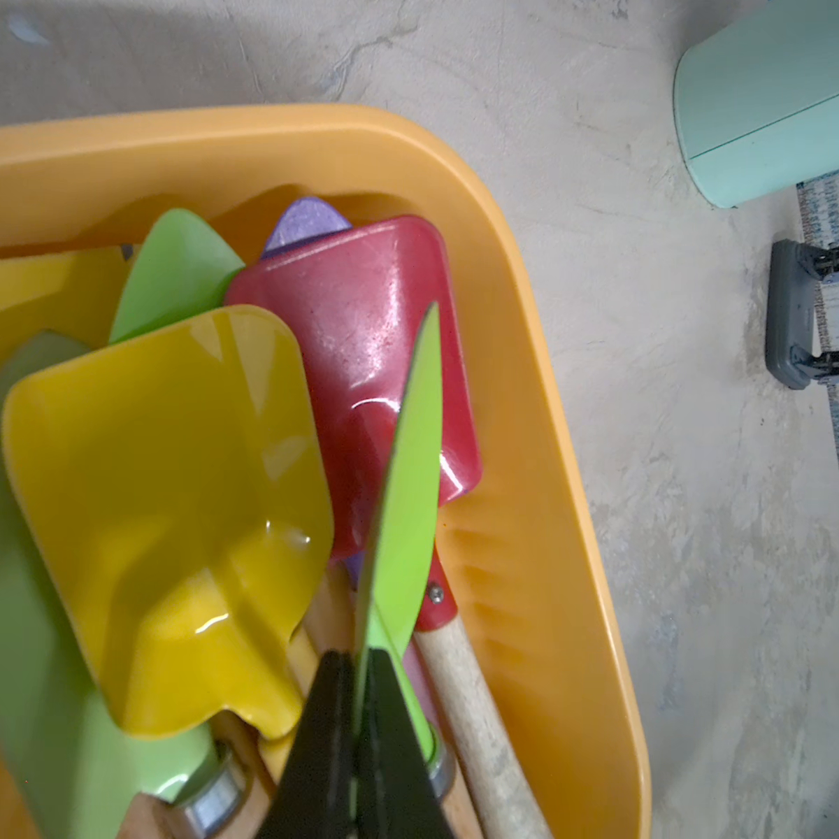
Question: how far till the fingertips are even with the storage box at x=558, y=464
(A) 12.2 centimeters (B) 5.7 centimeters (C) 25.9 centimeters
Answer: (B)

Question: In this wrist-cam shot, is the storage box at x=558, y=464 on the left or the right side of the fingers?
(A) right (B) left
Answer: (A)

